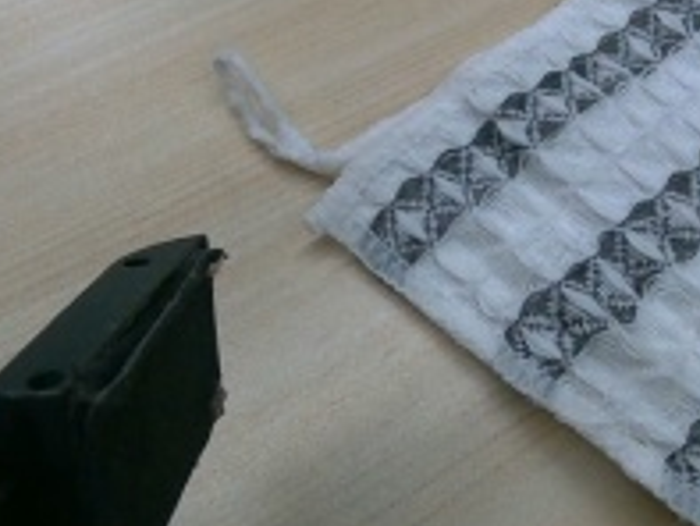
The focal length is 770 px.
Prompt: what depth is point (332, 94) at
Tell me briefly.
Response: 166 mm from the camera.

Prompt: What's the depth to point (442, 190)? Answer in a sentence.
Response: Its depth is about 153 mm.

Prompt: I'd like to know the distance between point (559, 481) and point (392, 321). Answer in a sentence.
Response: That's roughly 40 mm.

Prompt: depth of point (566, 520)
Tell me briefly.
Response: Estimated at 123 mm.

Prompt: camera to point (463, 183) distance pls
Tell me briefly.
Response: About 153 mm from the camera.

